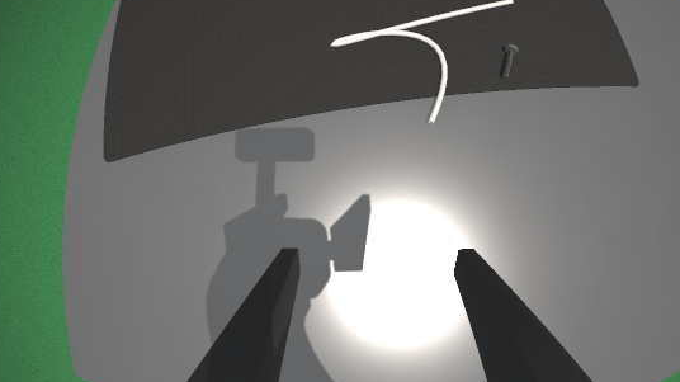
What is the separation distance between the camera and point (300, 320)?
265 mm

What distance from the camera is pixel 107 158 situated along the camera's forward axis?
0.281 meters

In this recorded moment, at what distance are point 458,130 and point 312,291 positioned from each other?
7.81 inches

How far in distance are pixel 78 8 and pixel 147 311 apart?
1.830 meters

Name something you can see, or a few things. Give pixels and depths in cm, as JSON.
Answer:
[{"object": "bolt", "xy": [509, 57], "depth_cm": 27.2}]

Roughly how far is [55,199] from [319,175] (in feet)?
4.638

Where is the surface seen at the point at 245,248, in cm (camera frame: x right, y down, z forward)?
(-8.5, 5.1, 27.2)

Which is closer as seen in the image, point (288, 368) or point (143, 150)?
point (288, 368)

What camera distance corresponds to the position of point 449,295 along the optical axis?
0.866 feet

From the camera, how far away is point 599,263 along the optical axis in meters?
0.261

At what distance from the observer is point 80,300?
26.9 centimetres

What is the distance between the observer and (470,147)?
0.905 ft

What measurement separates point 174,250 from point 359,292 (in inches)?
7.07

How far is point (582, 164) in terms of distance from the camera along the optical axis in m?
0.272

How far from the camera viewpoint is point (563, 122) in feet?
0.907

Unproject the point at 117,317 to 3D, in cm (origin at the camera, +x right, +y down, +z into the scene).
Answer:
(-24.5, 13.9, 26.7)
